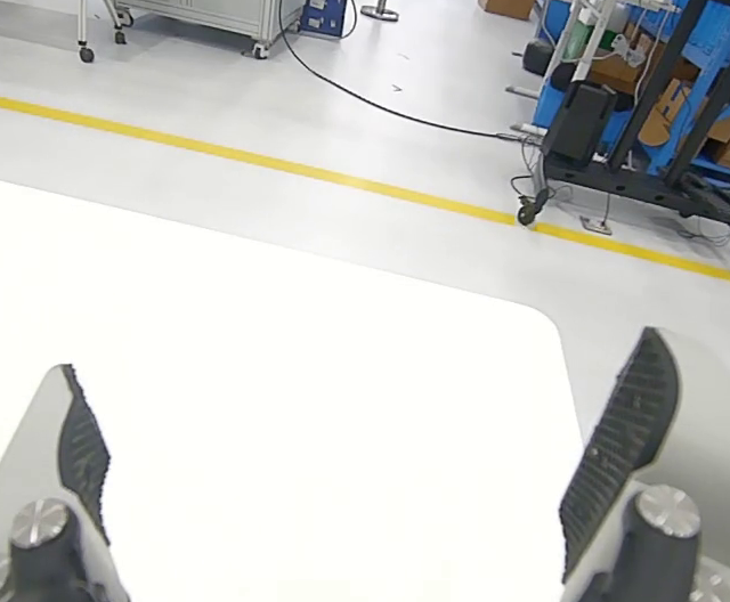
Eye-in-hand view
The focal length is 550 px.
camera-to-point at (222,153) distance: 2.26 meters
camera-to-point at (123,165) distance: 2.04 meters
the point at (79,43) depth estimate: 2.68 meters
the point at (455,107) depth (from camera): 3.21 meters
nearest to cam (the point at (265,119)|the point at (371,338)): The point at (371,338)
